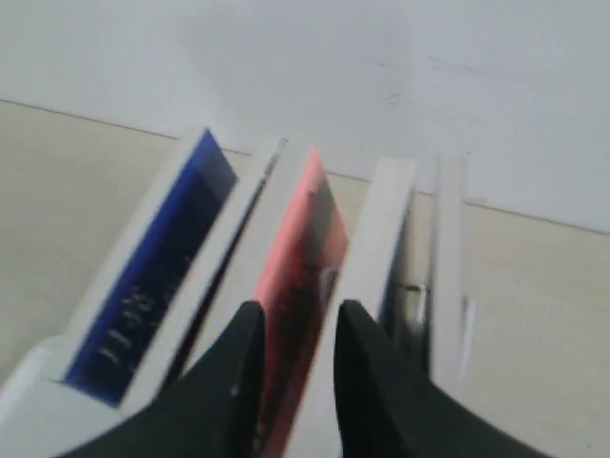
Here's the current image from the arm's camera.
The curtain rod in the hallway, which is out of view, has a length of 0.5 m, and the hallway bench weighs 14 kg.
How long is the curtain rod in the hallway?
The hallway curtain rod is 0.5 m long.
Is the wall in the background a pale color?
Yes, it is.
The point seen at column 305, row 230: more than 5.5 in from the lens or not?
yes
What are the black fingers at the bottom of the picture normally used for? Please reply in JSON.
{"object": "black gripper fingers", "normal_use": "grasping and holding objects"}
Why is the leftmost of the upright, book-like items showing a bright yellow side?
The side it shows is actually dark blue, not bright yellow.
